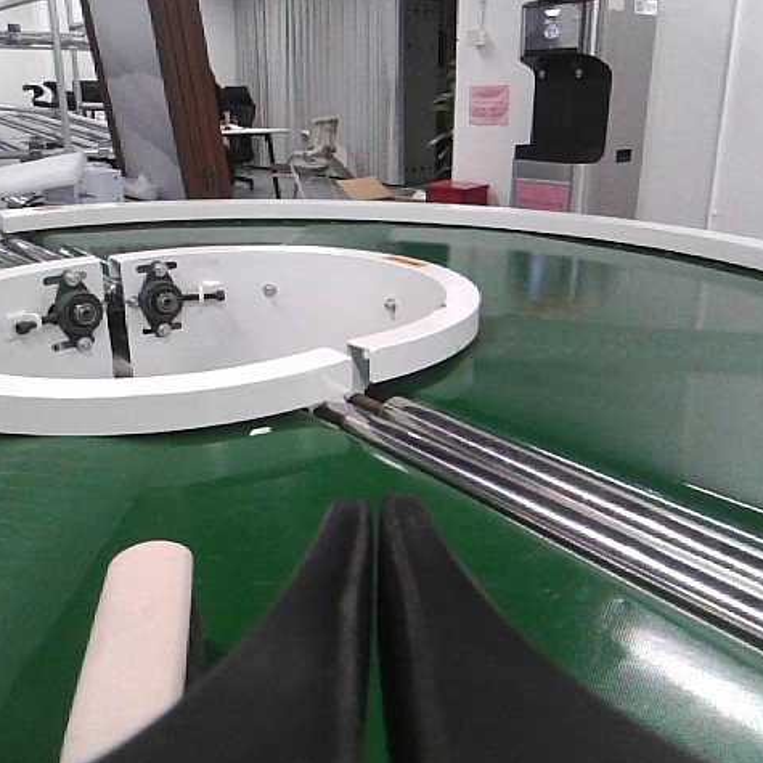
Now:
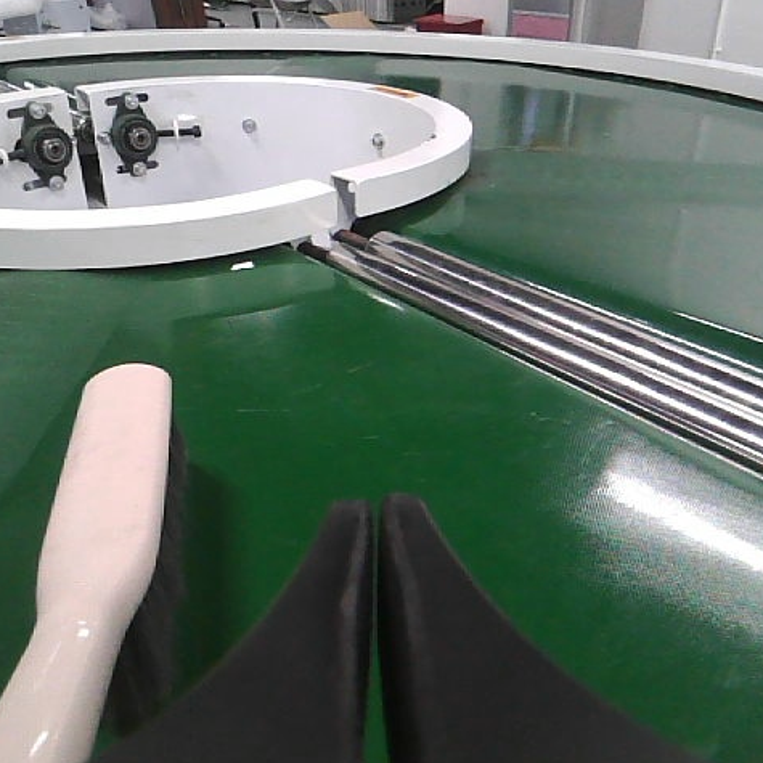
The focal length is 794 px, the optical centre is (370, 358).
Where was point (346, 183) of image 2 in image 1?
[361, 351]
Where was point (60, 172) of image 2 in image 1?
[89, 334]
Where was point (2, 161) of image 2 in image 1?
[35, 324]
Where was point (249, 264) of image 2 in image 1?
[267, 429]
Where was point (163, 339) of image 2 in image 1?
[182, 506]
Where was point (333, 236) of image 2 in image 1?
[348, 400]
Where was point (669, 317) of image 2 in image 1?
[678, 488]
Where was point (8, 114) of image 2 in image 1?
[45, 282]
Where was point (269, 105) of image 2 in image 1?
[288, 272]
